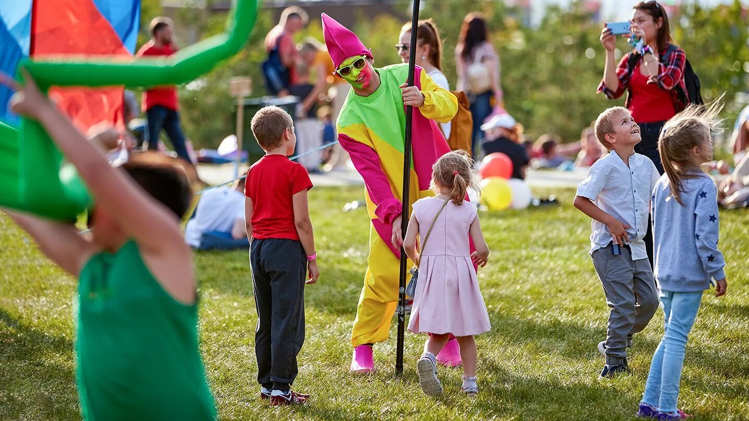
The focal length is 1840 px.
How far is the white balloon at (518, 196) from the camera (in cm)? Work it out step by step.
Edges: (520, 179), (520, 209)
Physical size ≈ 33.9 cm
Apparent size = 209 - 179 = 30 px
Distance = focal length × physical size / apparent size = 1840 × 33.9 / 30 = 2079.2 cm
